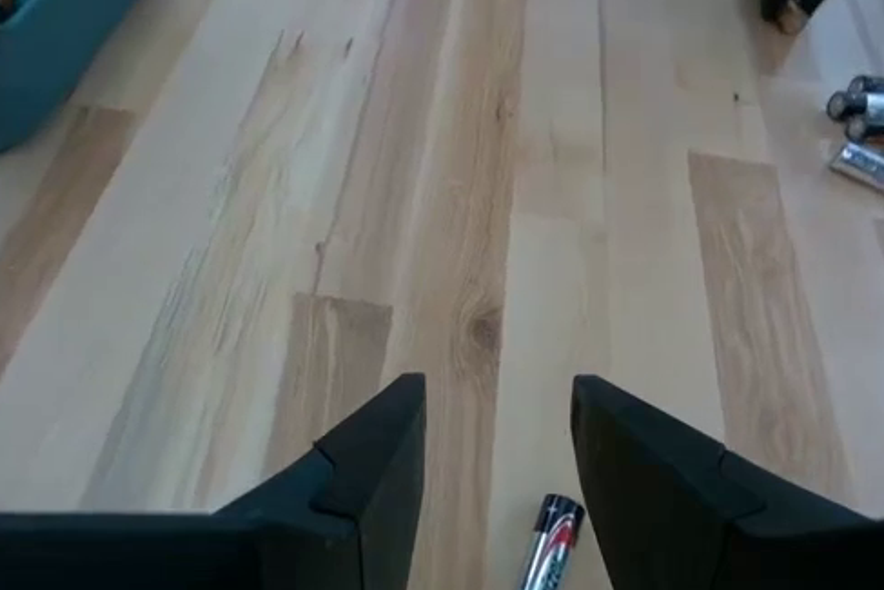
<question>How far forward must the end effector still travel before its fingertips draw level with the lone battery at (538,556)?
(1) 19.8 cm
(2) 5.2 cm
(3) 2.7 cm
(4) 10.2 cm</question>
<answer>(2)</answer>
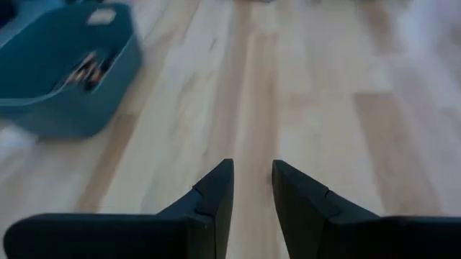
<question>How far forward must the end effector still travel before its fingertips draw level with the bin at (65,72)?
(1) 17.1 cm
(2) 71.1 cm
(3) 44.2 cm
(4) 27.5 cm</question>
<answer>(4)</answer>
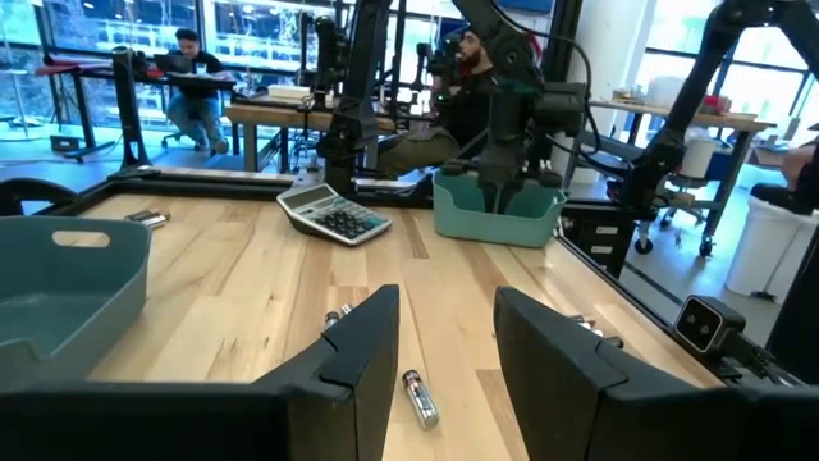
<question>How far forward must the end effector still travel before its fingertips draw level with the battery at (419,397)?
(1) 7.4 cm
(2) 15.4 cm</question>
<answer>(2)</answer>
